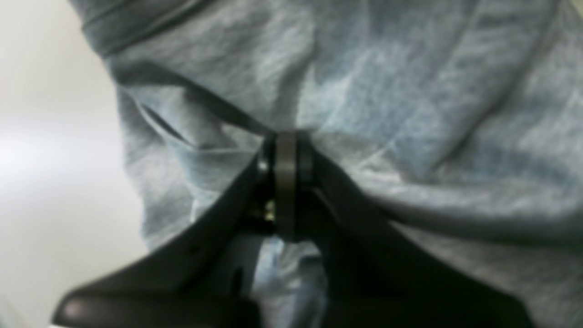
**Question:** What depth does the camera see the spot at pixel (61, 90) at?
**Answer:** About 15 cm.

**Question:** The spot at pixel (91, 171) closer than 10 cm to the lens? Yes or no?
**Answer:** No

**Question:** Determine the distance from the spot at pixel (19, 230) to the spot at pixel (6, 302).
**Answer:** My estimate is 9 cm.

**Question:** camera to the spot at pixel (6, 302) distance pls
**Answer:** It's about 22 cm away.

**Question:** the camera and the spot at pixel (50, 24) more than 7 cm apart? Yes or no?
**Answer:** Yes

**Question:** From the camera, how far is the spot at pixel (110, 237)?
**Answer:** It's 16 cm away.

